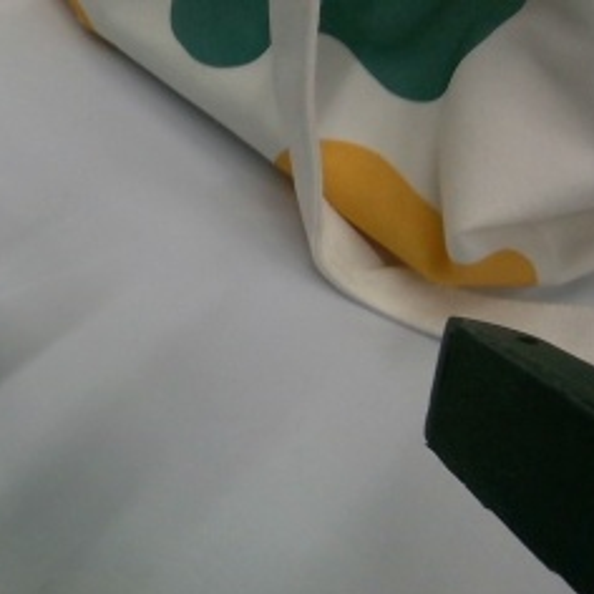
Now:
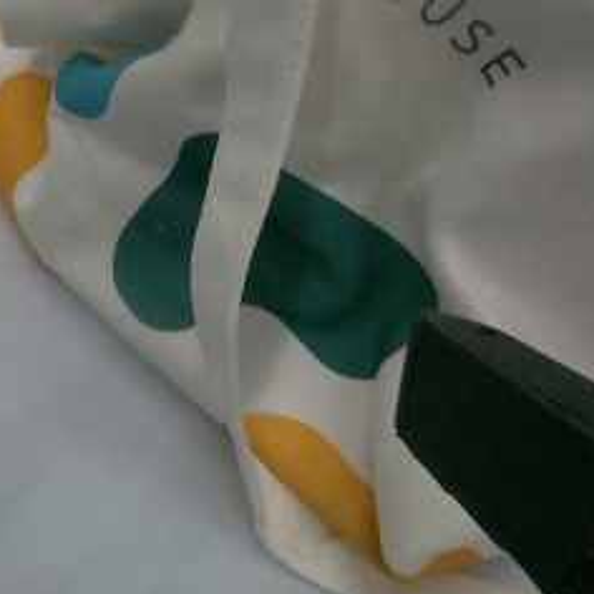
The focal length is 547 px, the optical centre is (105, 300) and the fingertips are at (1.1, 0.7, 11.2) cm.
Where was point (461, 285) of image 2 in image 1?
out of view
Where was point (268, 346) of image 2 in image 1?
[332, 75]
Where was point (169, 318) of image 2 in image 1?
[229, 54]
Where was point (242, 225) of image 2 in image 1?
out of view
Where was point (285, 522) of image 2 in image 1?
[339, 247]
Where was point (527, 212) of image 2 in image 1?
out of view
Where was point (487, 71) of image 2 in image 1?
out of view
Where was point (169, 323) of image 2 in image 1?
[229, 59]
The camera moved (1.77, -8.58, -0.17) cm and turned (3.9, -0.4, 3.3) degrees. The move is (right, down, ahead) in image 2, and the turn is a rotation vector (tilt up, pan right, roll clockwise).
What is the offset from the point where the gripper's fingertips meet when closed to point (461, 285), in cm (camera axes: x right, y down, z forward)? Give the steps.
Same point in image 1: out of view, so can't triangulate
Depth by eye ≈ 15.0 cm
Right of the camera = (x − centre x) × depth / focal length = (461 − 105) × 15.0 / 547 = 9.8 cm
Down from the camera = (y − centre y) × depth / focal length = (285 − 300) × 15.0 / 547 = -0.4 cm
From the fingertips = (right, down, depth) − fingertips = (9.8, -0.4, 15.0) − (1.1, 0.7, 11.2) = (8.7, -1.1, 3.8) cm
Between the fingers? no
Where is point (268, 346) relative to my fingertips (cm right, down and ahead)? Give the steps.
Same point in image 1: (332, 75)
Lens distortion: small
With the camera's turn undone = (332, 75) rotated by (-3.9, 0.4, -3.3) degrees = (319, 104)
Disparity in y = 104 − 346 = -242 px
Pixels from centre = 104 − 300 = -196 px
Depth = (focal length × move down − pixels from centre × move ahead) / disparity = (547 × (-8.58) − (-196) × (-0.17)) / (-242) = (-4693.26 − 33.32) / (-242) = -4726.58 / (-242) = 19.5 cm
Right of the camera = (x − centre x) × depth / focal length = (268 − 105) × 19.5 / 547 = 5.8 cm
Down from the camera = (y − centre y) × depth / focal length = (346 − 300) × 19.5 / 547 = 1.6 cm
From the fingertips = (right, down, depth) − fingertips = (5.8, 1.6, 19.5) − (1.1, 0.7, 11.2) = (4.7, 0.9, 8.3) cm
Between the fingers? no
